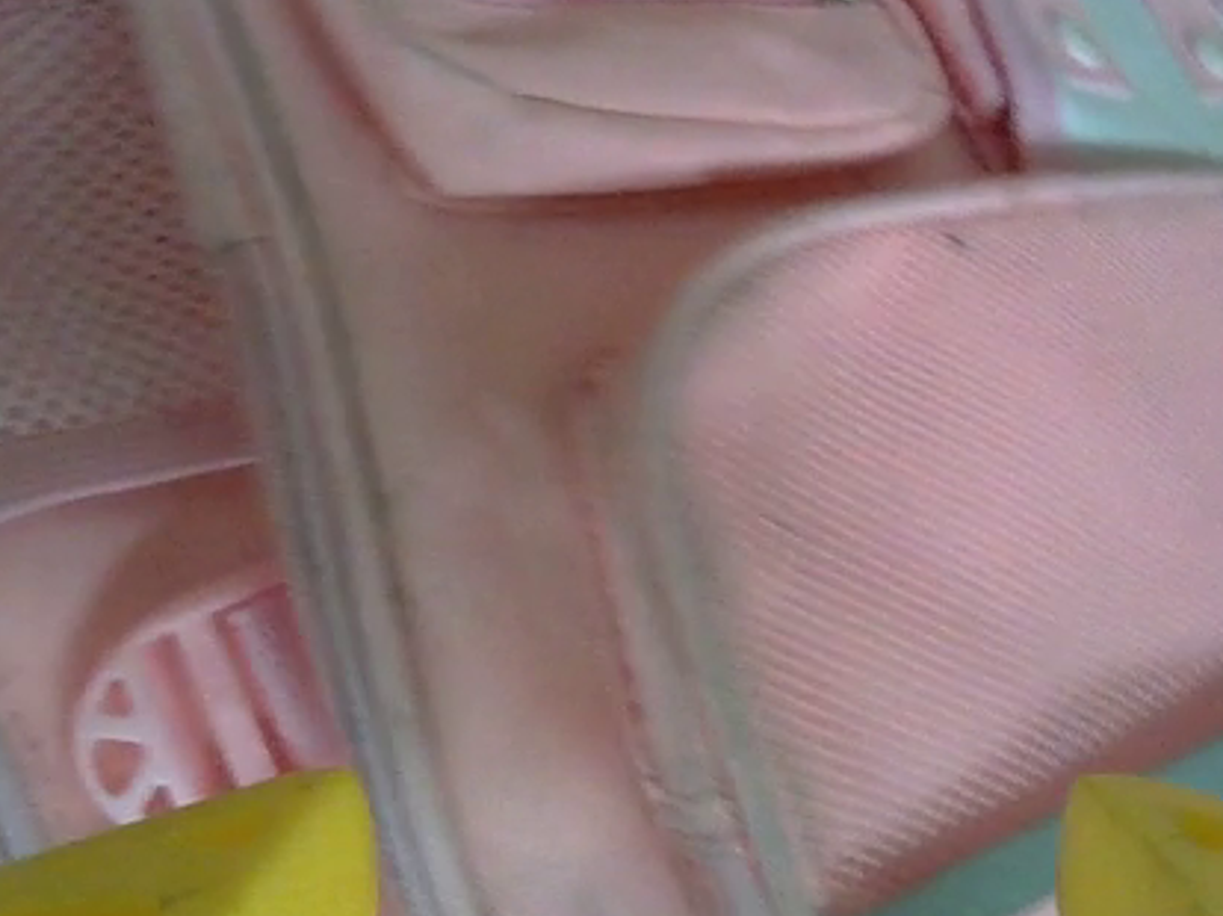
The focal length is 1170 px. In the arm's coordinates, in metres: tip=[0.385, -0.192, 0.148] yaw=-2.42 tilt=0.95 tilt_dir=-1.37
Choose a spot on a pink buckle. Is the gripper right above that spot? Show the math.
Pink buckle: at (199, 707)
Where the gripper would land: (428, 819)
Gap right in the picture ≈ -0.021 m
Gap up in the picture ≈ 0.014 m
Picture right, in the arm's axes = (cos(yaw), sin(yaw)) = (cos(-2.42), sin(-2.42)) = (-0.751, -0.661)
Picture up, in the arm's axes = (-sin(yaw), cos(yaw)) = (0.661, -0.751)
Move = gap right * picture right + gap up * picture up = -0.021 * (-0.751, -0.661) + 0.014 * (0.661, -0.751) = (0.025, 0.003) m
Target = tip + move = (0.385, -0.192) + (0.025, 0.003) = (0.410, -0.189) m
Distance to move = sqrt(0.025^2 + 0.003^2) = 0.025 m
Lined up (within 0.02 m)? 0.025 >= 0.02, so no
